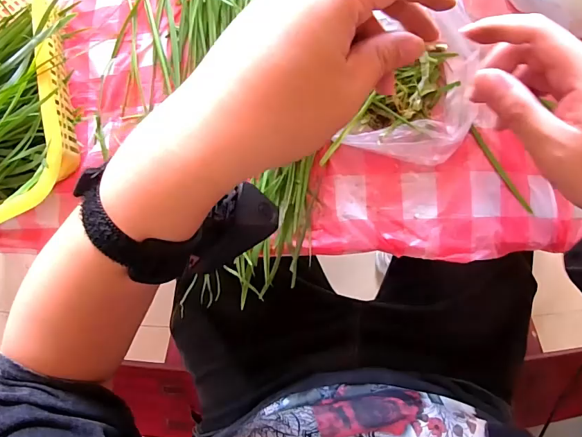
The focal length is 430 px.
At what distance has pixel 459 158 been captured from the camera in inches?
13.12

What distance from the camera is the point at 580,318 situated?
1029mm

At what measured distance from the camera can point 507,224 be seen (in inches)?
13.23

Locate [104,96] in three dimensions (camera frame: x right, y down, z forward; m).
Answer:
(-0.175, -0.112, 0.360)

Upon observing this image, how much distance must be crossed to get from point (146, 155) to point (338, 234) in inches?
7.67

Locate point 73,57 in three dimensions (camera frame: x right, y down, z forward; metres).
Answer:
(-0.216, -0.157, 0.359)

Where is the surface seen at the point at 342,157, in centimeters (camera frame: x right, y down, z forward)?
(4.2, -4.9, 34.2)

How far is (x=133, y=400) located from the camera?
66.6 centimetres

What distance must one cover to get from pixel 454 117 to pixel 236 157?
221 mm

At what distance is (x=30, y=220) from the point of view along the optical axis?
1.243 feet

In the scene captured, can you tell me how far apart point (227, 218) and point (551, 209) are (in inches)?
10.86

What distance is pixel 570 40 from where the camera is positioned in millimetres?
174

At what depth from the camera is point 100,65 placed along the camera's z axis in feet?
1.17

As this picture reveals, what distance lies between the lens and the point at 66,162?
0.33 m

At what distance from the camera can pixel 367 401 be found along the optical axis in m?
0.35
